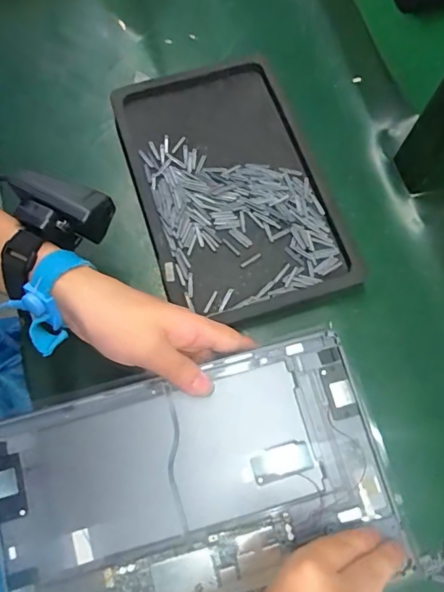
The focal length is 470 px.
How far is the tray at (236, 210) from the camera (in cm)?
41.4
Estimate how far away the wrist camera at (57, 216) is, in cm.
32.7
